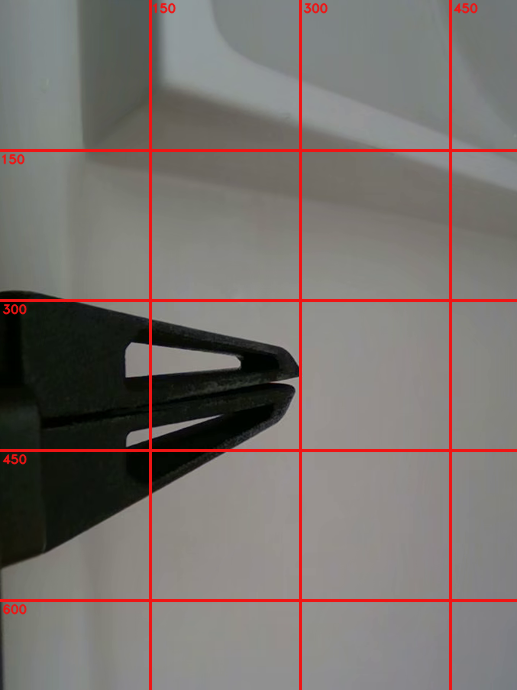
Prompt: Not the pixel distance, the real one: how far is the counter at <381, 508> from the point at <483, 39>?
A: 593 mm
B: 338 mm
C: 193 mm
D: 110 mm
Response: B

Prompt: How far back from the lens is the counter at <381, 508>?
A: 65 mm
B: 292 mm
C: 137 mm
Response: B

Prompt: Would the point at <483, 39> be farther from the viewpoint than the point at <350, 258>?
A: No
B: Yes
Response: B

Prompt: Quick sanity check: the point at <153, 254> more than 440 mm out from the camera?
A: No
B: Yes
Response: A

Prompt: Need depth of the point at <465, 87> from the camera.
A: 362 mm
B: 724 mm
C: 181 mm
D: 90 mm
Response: A

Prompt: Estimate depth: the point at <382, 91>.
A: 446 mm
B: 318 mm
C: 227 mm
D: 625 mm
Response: B

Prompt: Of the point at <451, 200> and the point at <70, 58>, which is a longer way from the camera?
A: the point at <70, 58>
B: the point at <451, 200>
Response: B

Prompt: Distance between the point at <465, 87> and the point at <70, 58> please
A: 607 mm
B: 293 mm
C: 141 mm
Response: B

